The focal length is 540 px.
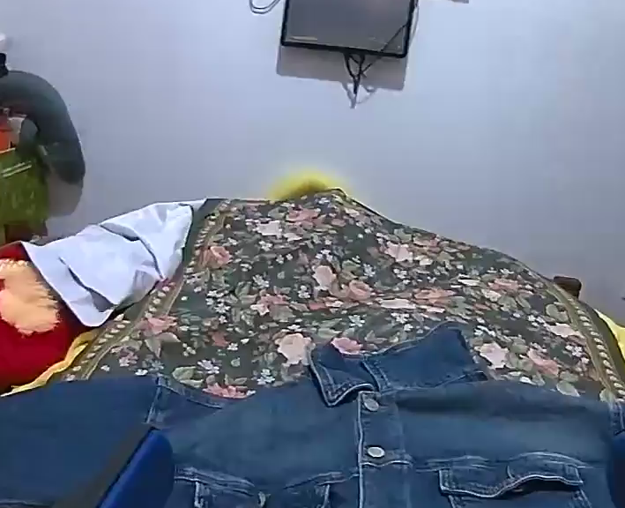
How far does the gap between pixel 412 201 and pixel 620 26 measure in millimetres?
990

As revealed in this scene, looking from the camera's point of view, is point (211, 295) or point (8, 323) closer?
point (8, 323)

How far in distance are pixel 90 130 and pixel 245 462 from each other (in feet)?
5.418

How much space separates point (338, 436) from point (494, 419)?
0.167 metres

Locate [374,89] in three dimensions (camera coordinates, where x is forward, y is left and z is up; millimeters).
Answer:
(1719, -193, 541)

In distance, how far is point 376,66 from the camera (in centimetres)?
169.0

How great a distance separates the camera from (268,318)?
78.6cm

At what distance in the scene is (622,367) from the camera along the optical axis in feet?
2.231

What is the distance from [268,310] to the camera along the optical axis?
0.805m

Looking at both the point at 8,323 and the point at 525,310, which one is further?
the point at 525,310

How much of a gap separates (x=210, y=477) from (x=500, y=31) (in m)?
1.642

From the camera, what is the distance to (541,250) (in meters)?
1.856

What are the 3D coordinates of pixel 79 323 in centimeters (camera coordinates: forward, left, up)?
(76.1, 35.4, -9.9)

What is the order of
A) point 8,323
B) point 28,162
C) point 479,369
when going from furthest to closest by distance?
point 28,162 > point 8,323 > point 479,369

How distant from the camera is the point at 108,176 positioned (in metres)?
1.876

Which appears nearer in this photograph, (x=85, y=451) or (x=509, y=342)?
(x=85, y=451)

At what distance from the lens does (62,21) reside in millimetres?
1691

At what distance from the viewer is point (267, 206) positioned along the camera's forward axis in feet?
3.714

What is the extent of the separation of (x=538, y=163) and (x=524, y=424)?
1446mm

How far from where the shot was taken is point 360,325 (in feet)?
2.386

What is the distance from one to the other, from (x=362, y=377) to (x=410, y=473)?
18.7cm

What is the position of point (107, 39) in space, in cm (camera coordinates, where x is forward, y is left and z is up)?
(171.1, 74.1, 75.0)

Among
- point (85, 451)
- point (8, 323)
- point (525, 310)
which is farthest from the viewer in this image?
point (525, 310)
